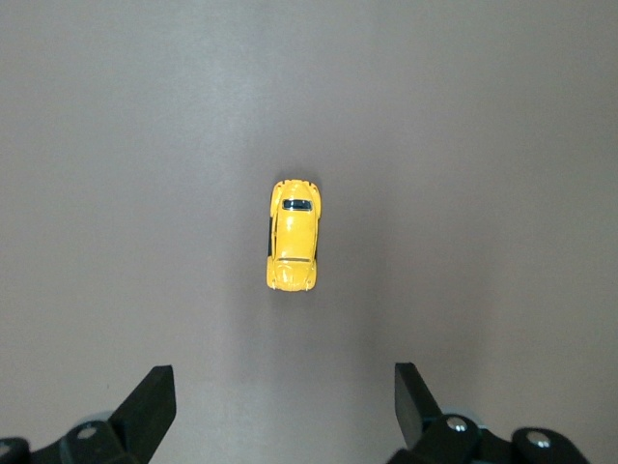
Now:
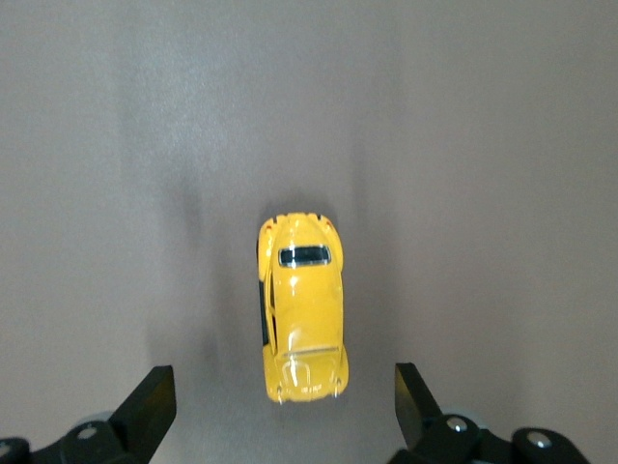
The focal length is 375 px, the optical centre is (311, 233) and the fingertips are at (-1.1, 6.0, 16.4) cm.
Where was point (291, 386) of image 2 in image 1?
[281, 281]
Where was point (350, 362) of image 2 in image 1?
[319, 275]
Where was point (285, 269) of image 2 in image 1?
[285, 211]
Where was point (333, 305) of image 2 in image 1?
[310, 235]
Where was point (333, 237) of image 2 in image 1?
[316, 196]
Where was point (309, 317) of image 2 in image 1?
[295, 240]
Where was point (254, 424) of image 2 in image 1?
[258, 302]
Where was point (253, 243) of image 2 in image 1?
[269, 193]
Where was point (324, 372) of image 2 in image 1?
[301, 275]
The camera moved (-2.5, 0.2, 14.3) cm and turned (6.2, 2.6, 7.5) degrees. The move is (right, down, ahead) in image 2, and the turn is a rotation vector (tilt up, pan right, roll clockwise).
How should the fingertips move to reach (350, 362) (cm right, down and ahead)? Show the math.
Match in image 1: (319, 275)
Lens distortion: small
Without the rotation = (319, 275) rotated by (-6.2, -2.6, -7.5) degrees = (310, 316)
Shift in y = 316 − 362 = -46 px
Pixels from centre = 316 − 233 = 83 px
Depth = (focal length × move down − pixels from centre × move ahead) / shift = (375 × 0.2 − 83 × 14.3) / (-46) = (75 − 1186.9) / (-46) = -1111.9 / (-46) = 24.2 cm
Right of the camera = (x − centre x) × depth / focal length = (350 − 311) × 24.2 / 375 = 2.5 cm
Down from the camera = (y − centre y) × depth / focal length = (362 − 233) × 24.2 / 375 = 8.3 cm
From the fingertips = (right, down, depth) − fingertips = (2.5, 8.3, 24.2) − (-1.1, 6.0, 16.4) = (3.6, 2.3, 7.8) cm
Is that point where the fingertips would close? no
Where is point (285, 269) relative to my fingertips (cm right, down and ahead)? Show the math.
Match in image 1: (285, 211)
Lens distortion: small
Without the rotation = (285, 211) rotated by (-6.2, -2.6, -7.5) degrees = (268, 256)
Shift in x = 268 − 285 = -17 px
Pixels from centre = 268 − 311 = -43 px
Depth = (focal length × move right − pixels from centre × move ahead) / shift = (375 × (-2.5) − (-43) × 14.3) / (-17) = (-937.5 − (-614.9)) / (-17) = -322.6 / (-17) = 19.0 cm
Right of the camera = (x − centre x) × depth / focal length = (285 − 311) × 19.0 / 375 = -1.3 cm
Down from the camera = (y − centre y) × depth / focal length = (269 − 233) × 19.0 / 375 = 1.8 cm
From the fingertips = (right, down, depth) − fingertips = (-1.3, 1.8, 19.0) − (-1.1, 6.0, 16.4) = (-0.2, -4.2, 2.6) cm
Is that point where the fingertips would close? no
